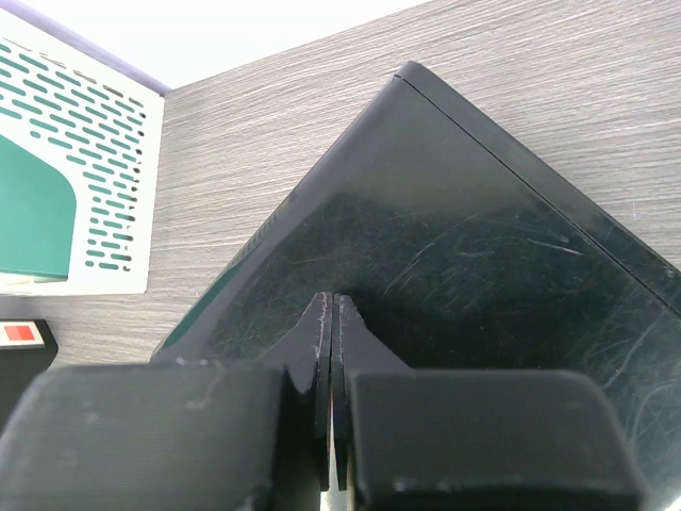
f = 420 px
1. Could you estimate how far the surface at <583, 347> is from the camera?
From where the picture was taken, the surface at <583, 347> is about 0.113 m away.
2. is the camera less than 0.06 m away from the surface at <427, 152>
no
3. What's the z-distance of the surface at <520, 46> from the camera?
The camera is separated from the surface at <520, 46> by 0.317 m.
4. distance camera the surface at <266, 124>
The distance between the lens and the surface at <266, 124> is 0.437 m.
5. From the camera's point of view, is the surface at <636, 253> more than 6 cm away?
yes
